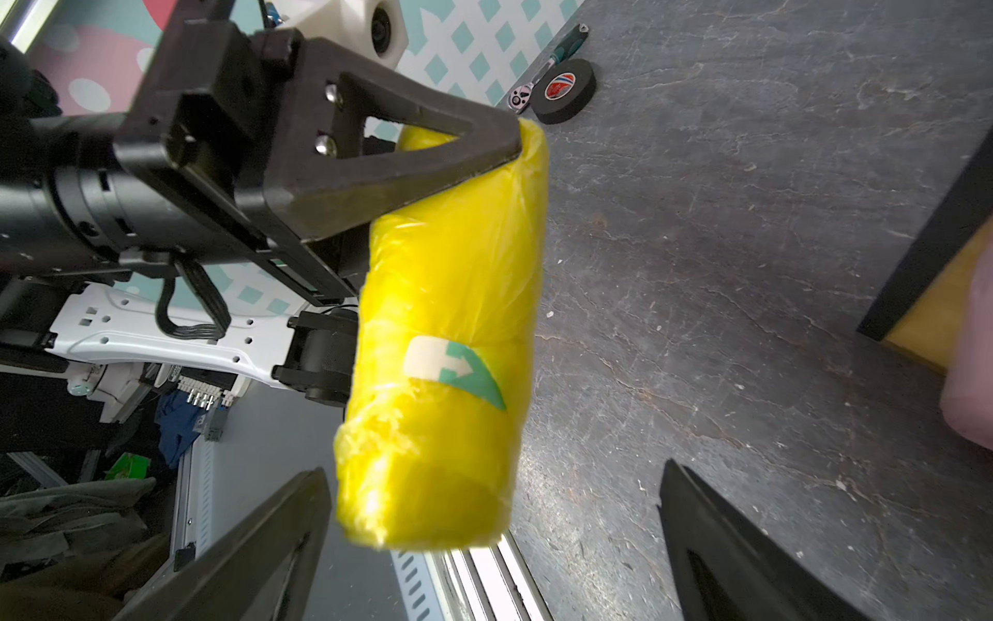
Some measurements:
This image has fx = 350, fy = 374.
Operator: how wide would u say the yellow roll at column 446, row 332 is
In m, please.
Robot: 0.055 m
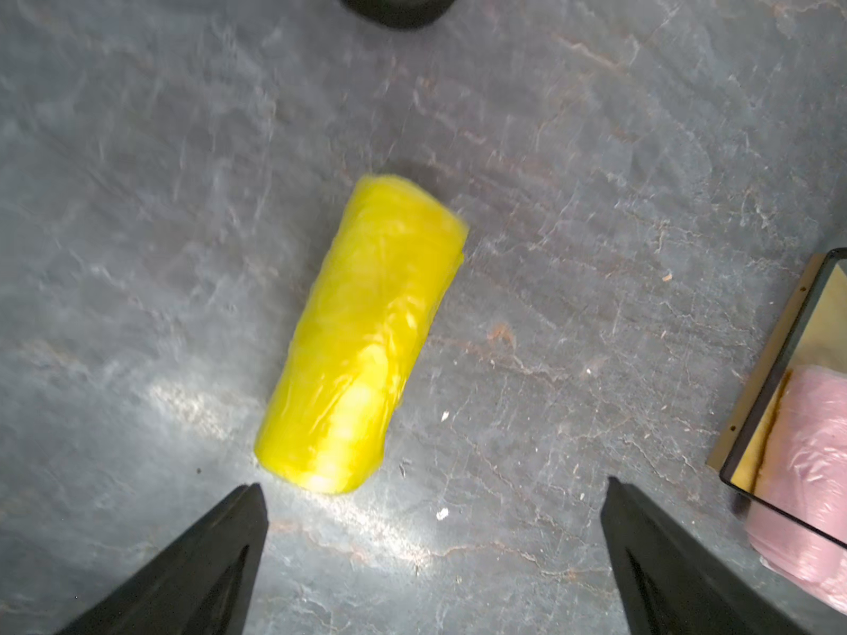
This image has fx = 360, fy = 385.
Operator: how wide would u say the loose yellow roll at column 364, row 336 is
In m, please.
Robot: 0.055 m
